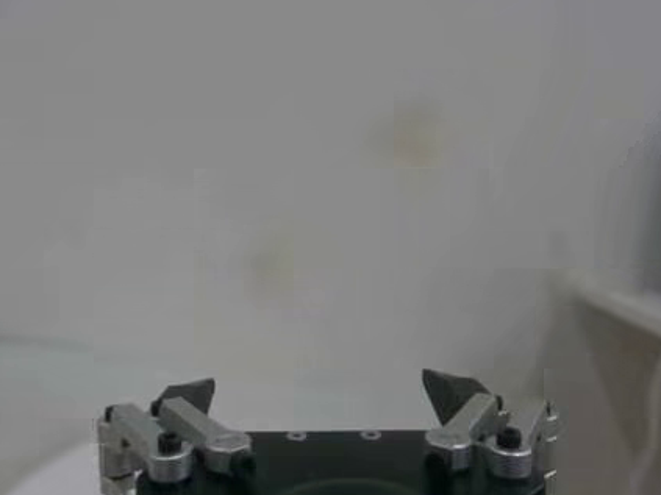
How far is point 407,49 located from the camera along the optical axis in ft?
2.074

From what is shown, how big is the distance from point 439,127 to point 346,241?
18.1 cm

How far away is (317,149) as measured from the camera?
63.6 centimetres

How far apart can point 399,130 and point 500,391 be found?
373 millimetres

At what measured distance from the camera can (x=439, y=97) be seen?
2.114ft

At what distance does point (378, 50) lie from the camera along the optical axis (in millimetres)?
629

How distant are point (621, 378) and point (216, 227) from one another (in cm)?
57.4

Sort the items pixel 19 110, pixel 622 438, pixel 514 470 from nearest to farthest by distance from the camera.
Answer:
pixel 514 470 < pixel 19 110 < pixel 622 438

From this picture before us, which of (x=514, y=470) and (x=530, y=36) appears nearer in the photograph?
(x=514, y=470)

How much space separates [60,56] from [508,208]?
23.16 inches

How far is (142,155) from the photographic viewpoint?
61.8 centimetres

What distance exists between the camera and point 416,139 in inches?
25.49

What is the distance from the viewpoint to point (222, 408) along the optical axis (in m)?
0.542

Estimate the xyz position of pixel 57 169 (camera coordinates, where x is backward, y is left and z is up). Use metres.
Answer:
(-0.621, 0.341, 0.097)

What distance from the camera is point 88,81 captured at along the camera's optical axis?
61.7cm

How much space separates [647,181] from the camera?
68.9 cm

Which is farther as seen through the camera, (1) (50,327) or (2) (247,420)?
(1) (50,327)

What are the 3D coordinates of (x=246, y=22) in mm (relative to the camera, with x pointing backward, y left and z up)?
(-613, 101, 266)

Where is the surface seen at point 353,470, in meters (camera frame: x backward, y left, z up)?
(-0.148, -0.007, -0.065)

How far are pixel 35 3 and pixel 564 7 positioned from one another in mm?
641

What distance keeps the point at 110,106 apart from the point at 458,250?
47.1cm

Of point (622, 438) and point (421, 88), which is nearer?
point (421, 88)

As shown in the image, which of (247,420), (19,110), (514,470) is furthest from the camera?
(19,110)
